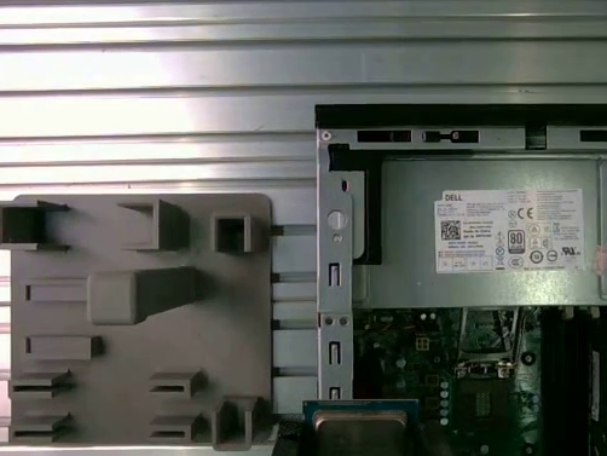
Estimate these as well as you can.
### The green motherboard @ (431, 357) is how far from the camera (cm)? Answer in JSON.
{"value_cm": 37.5}

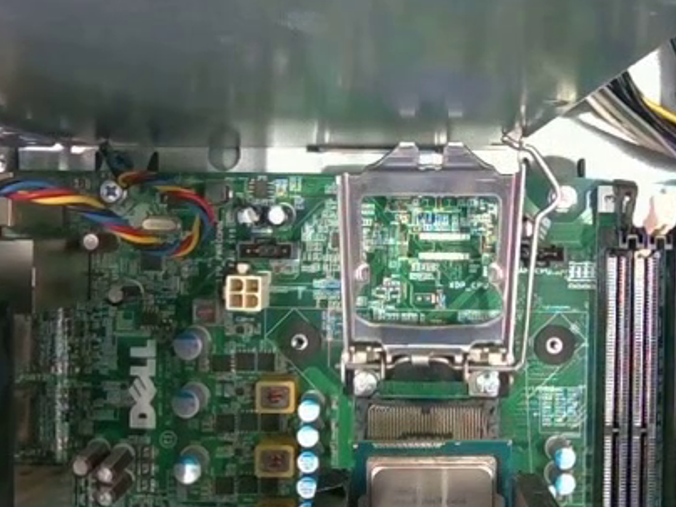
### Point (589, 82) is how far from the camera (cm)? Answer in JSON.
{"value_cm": 10.5}

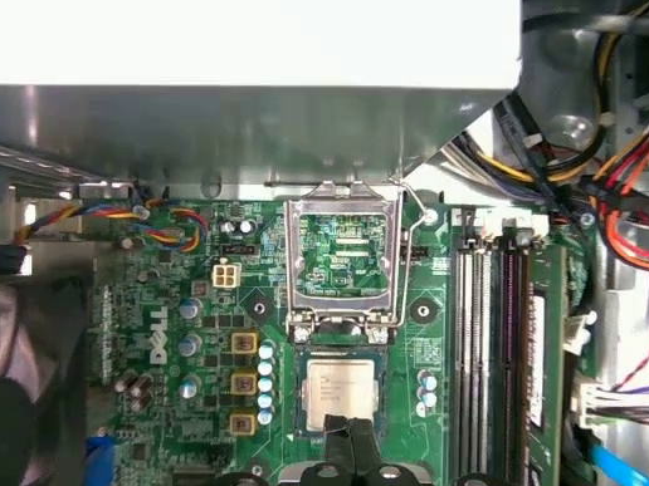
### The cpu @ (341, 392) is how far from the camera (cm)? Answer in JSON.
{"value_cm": 22.3}

